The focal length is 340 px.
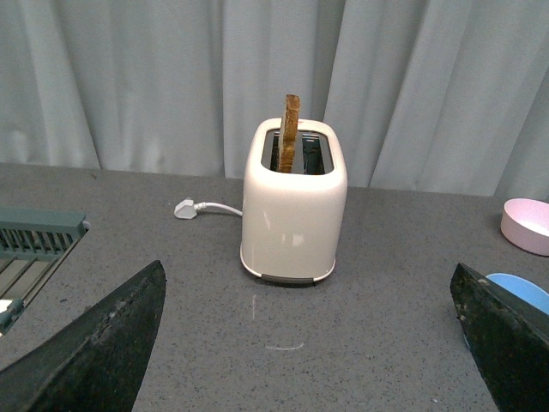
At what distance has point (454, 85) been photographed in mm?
605

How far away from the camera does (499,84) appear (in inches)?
23.46

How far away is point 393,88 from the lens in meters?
0.61

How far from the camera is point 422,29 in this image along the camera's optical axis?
53.8cm

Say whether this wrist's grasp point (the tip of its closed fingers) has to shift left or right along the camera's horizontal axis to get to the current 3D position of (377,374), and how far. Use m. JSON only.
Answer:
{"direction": "right", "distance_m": 0.104}

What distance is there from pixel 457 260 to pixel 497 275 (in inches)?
5.87

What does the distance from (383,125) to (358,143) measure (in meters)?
0.06

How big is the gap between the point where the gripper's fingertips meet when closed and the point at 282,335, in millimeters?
334

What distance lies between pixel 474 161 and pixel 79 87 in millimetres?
790

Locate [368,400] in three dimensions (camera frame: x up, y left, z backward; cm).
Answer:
(-19.5, -9.7, -35.0)

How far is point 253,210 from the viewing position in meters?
0.42

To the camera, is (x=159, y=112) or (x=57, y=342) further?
(x=159, y=112)

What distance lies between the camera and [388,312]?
1.464 feet

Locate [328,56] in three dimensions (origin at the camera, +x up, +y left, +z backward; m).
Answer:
(0.270, -0.096, -0.595)

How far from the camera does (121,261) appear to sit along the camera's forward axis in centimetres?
50.5

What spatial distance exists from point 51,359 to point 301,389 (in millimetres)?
341

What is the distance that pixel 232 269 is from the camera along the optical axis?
0.50 meters

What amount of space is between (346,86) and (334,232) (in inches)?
11.59

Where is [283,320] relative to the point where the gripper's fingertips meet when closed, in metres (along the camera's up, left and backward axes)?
(-0.116, -0.003, -0.327)

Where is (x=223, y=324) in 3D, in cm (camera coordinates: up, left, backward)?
(-13.9, 6.2, -41.8)

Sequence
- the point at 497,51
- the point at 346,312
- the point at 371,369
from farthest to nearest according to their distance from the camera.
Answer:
the point at 497,51 > the point at 346,312 > the point at 371,369

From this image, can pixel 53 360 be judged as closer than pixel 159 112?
Yes

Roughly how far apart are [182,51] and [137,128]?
0.19 m

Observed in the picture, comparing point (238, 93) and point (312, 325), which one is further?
point (238, 93)

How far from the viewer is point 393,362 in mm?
386

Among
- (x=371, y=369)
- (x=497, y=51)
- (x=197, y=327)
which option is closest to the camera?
(x=371, y=369)

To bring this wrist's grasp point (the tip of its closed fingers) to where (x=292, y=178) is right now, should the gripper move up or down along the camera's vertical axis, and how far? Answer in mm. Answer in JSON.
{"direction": "up", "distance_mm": 59}
